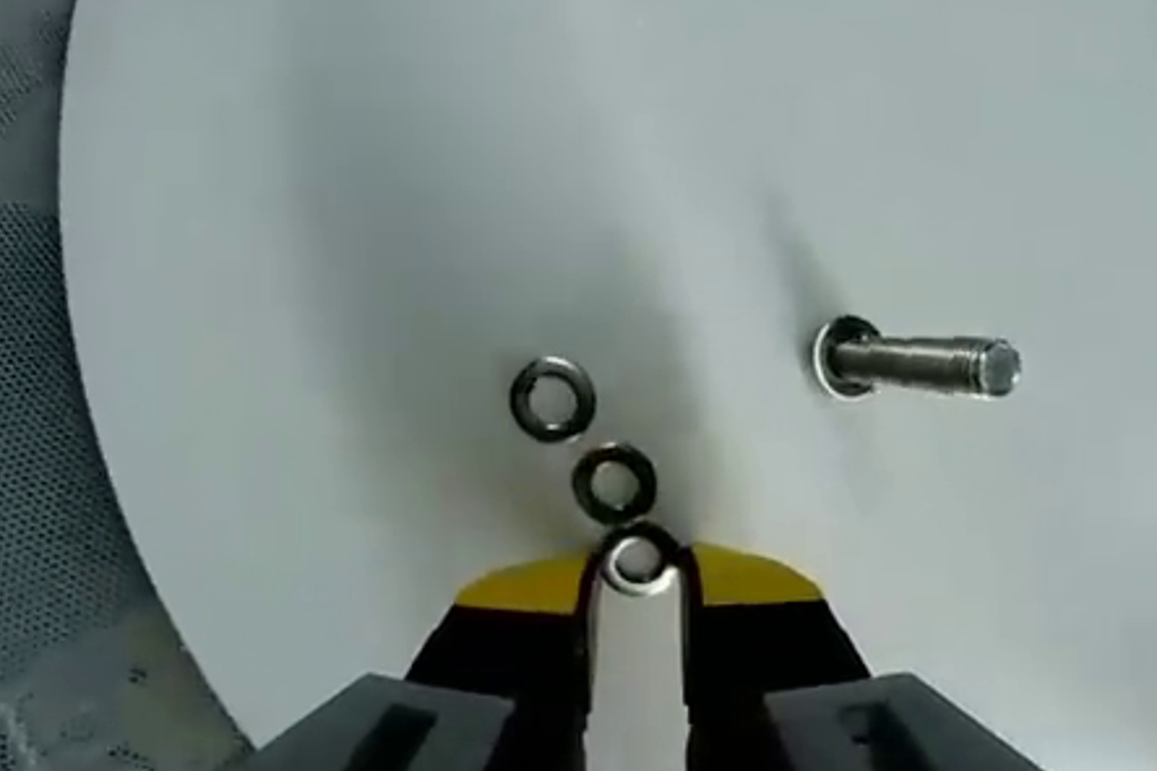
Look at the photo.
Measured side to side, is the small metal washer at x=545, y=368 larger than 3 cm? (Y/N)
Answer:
N
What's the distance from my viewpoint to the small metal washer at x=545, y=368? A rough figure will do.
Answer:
12 cm
